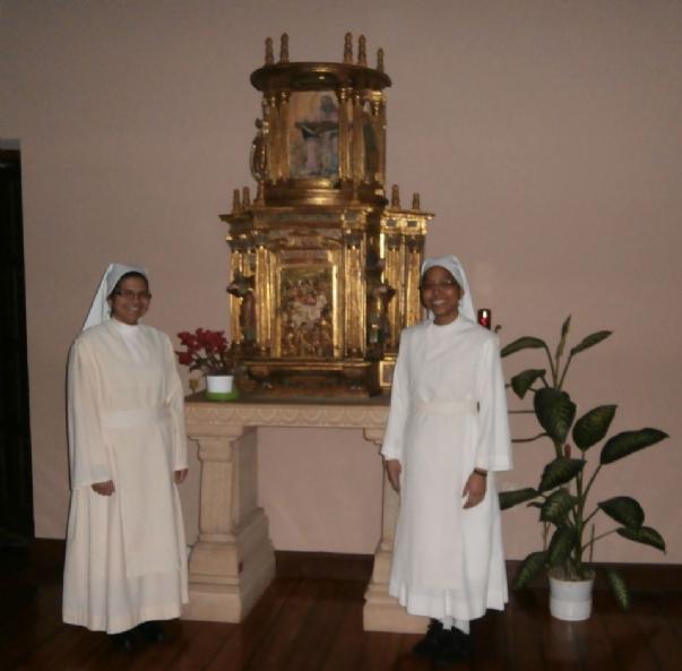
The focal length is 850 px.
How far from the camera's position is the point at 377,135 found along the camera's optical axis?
4.48 metres

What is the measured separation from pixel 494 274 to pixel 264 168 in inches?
55.2

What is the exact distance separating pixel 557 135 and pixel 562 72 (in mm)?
337

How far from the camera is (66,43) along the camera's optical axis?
4.93 metres

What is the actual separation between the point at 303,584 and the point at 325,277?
5.78 feet

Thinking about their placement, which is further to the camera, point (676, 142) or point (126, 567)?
point (676, 142)

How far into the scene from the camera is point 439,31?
4.71 meters

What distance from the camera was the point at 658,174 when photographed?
182 inches

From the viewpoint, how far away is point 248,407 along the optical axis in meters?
4.12

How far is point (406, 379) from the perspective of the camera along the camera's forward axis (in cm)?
373

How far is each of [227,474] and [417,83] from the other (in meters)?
2.39

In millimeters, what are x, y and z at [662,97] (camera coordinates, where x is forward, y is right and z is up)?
(4578, 1739, 1286)

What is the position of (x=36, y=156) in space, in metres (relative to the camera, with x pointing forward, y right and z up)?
(4.99, -1.80, 1.06)

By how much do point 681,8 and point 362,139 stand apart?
1.88 m

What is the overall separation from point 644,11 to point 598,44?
286 mm

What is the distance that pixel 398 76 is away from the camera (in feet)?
15.6

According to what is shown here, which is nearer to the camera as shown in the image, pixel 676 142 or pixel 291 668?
pixel 291 668

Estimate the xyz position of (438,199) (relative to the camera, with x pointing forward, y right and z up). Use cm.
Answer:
(475, 55, 76)

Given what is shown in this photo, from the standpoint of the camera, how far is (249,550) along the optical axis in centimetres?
448

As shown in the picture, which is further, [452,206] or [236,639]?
[452,206]

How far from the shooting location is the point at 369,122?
4430 millimetres
